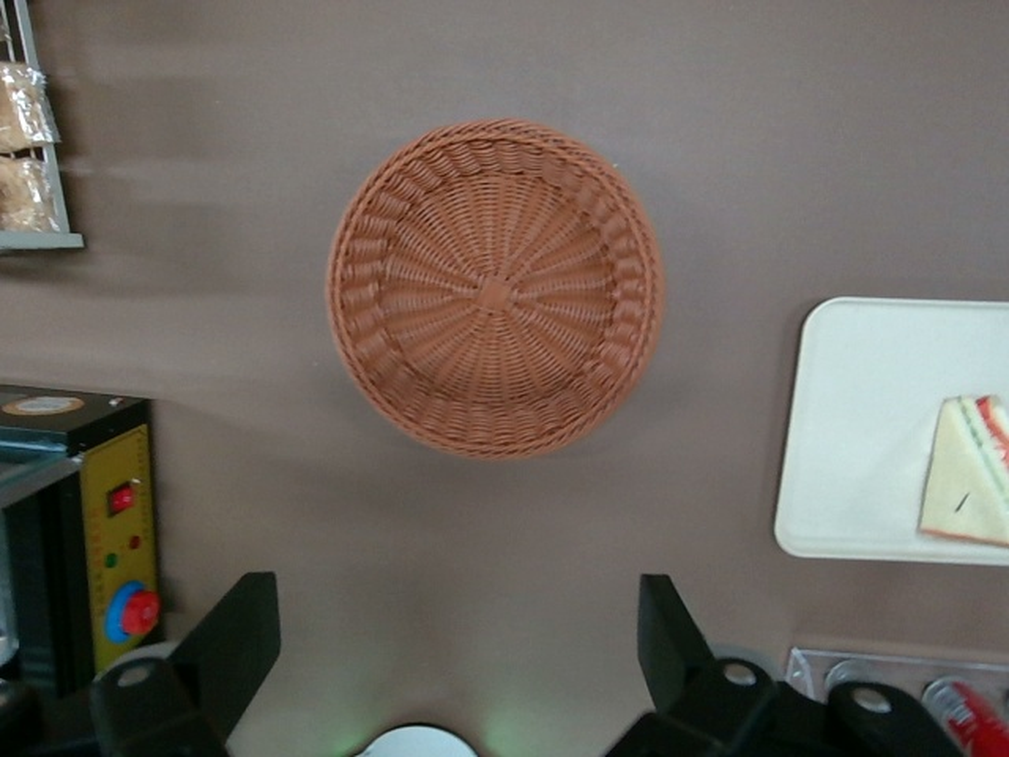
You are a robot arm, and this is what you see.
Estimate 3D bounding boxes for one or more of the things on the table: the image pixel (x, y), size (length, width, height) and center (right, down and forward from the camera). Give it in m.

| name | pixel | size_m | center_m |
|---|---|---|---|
| brown wicker basket | [495, 287] | [0.284, 0.280, 0.059] | [-0.009, -0.075, 0.558] |

